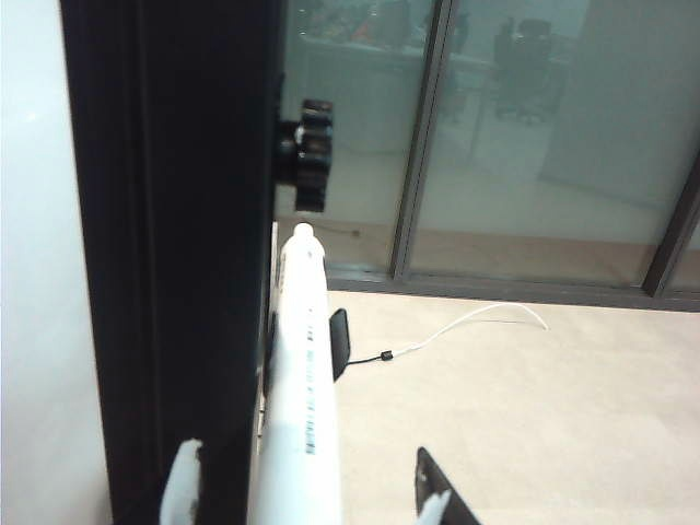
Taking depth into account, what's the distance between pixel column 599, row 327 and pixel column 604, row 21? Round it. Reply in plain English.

1.0 metres

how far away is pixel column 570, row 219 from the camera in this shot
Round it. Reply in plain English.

It's about 1.7 metres away.

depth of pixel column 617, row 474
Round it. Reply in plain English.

That's 1.2 metres.

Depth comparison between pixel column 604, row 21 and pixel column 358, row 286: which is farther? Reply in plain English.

Pixel column 358, row 286 sits farther back.

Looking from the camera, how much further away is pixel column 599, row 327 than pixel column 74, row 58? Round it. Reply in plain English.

By about 1.7 metres.

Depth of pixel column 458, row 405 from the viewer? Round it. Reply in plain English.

Roughly 1.3 metres.

